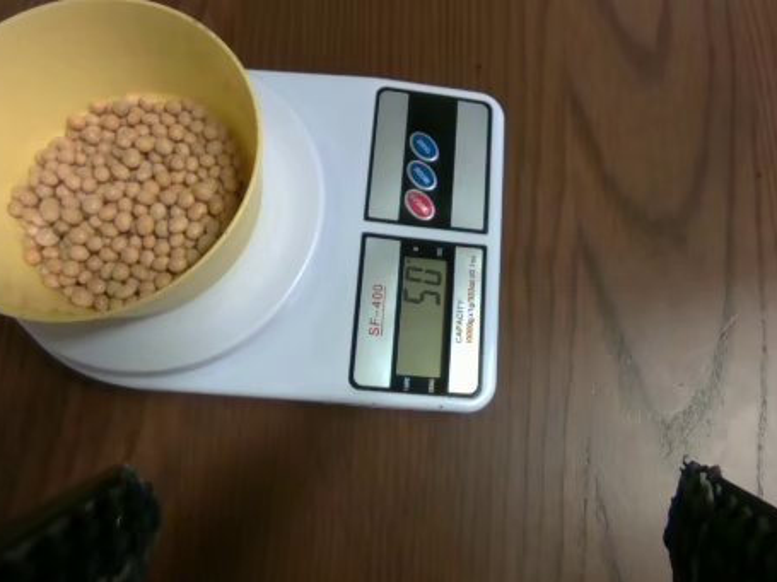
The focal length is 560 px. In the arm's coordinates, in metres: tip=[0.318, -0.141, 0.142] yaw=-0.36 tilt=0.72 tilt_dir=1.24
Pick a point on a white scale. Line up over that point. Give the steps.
White scale: at (347, 316)
Spot straight below the gripper: (422, 474)
Offset right in the image: about -0.032 m
Offset up in the image: about 0.065 m
Image right, in the arm's axes = (cos(yaw), sin(yaw)) = (cos(-0.36), sin(-0.36)) = (0.936, -0.352)
Image up, in the arm's axes = (-sin(yaw), cos(yaw)) = (0.352, 0.936)
Move = offset right * image right + offset up * image up = -0.032 * (0.936, -0.352) + 0.065 * (0.352, 0.936) = (-0.007, 0.072) m
Target = tip + move = (0.318, -0.141) + (-0.007, 0.072) = (0.311, -0.069) m
Length of the move = sqrt((-0.007)^2 + 0.072^2) = 0.072 m
Lined up already (within 0.02 m)? 0.072 >= 0.02, so no
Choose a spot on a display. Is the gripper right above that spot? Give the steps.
Display: at (422, 270)
Spot straight below the gripper: (422, 474)
Offset right in the image: about 0.000 m
Offset up in the image: about 0.086 m
Image right, in the arm's axes = (cos(yaw), sin(yaw)) = (cos(-0.36), sin(-0.36)) = (0.936, -0.352)
Image up, in the arm's axes = (-sin(yaw), cos(yaw)) = (0.352, 0.936)
Move = offset right * image right + offset up * image up = 0.000 * (0.936, -0.352) + 0.086 * (0.352, 0.936) = (0.030, 0.080) m
Target = tip + move = (0.318, -0.141) + (0.030, 0.080) = (0.348, -0.061) m
Length of the move = sqrt(0.030^2 + 0.080^2) = 0.085 m
Lined up (within 0.02 m)? 0.085 >= 0.02, so no
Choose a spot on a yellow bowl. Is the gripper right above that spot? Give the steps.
Yellow bowl: at (77, 52)
Spot straight below the gripper: (422, 474)
Offset right in the image: about -0.131 m
Offset up in the image: about 0.156 m
Image right, in the arm's axes = (cos(yaw), sin(yaw)) = (cos(-0.36), sin(-0.36)) = (0.936, -0.352)
Image up, in the arm's axes = (-sin(yaw), cos(yaw)) = (0.352, 0.936)
Move = offset right * image right + offset up * image up = -0.131 * (0.936, -0.352) + 0.156 * (0.352, 0.936) = (-0.068, 0.192) m
Target = tip + move = (0.318, -0.141) + (-0.068, 0.192) = (0.250, 0.051) m
Length of the move = sqrt((-0.068)^2 + 0.192^2) = 0.204 m
Lined up (within 0.02 m)? 0.204 >= 0.02, so no
